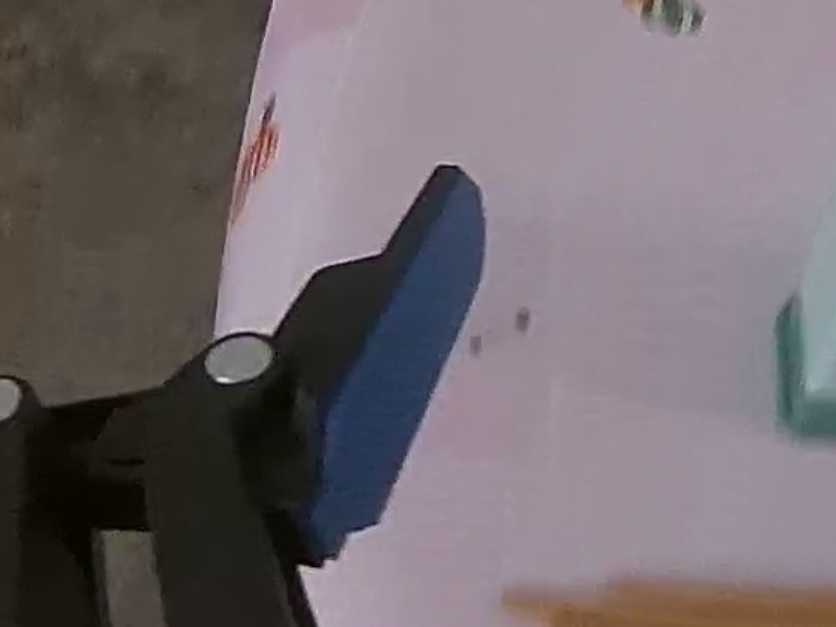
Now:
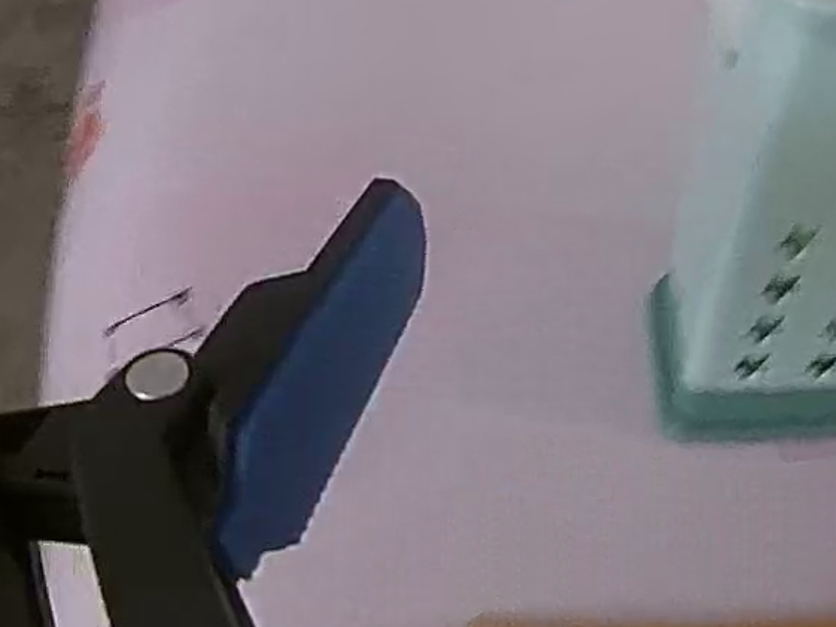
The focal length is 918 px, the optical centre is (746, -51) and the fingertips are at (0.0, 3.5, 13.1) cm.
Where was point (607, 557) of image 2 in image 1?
[731, 531]
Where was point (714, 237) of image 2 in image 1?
out of view
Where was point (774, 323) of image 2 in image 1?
out of view
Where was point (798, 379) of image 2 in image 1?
out of view
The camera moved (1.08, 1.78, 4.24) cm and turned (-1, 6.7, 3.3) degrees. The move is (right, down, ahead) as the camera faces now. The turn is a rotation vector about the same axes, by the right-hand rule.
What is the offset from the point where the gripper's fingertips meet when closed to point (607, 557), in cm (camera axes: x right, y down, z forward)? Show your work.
Same point in image 1: (731, 531)
Lens distortion: too large to triangulate
Depth ≈ 17.9 cm
Right of the camera ≈ -3.3 cm
Down from the camera ≈ 14.3 cm
From the fingertips = (right, down, depth) - fingertips = (-3.3, 14.3, 17.9) - (0.0, 3.5, 13.1) = (-3.3, 10.8, 4.8) cm
Is that point where the fingertips would close? no
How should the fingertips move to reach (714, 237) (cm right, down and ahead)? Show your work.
Same point in image 1: out of view, so can't triangulate
Depth ≈ 18.7 cm
Right of the camera ≈ -0.7 cm
Down from the camera ≈ 6.1 cm
From the fingertips = (right, down, depth) - fingertips = (-0.7, 6.1, 18.7) - (0.0, 3.5, 13.1) = (-0.7, 2.6, 5.6) cm
Is that point where the fingertips would close? no
